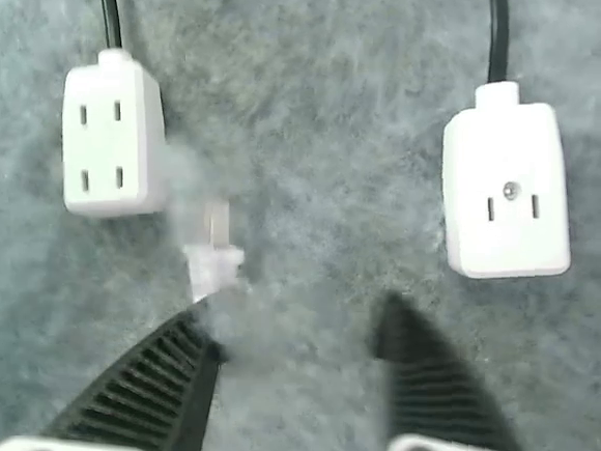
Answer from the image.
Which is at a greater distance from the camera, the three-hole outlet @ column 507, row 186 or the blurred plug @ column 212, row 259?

The blurred plug is deeper.

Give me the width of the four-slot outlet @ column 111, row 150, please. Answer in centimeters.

About 3.3 centimeters, judging by the image.

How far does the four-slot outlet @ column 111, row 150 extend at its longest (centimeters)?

I'd guess 5.9 centimeters.

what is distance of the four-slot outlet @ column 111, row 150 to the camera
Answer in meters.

The camera is 0.153 meters from the four-slot outlet @ column 111, row 150.

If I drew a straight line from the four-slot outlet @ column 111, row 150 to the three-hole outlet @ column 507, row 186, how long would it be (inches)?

4.8 inches

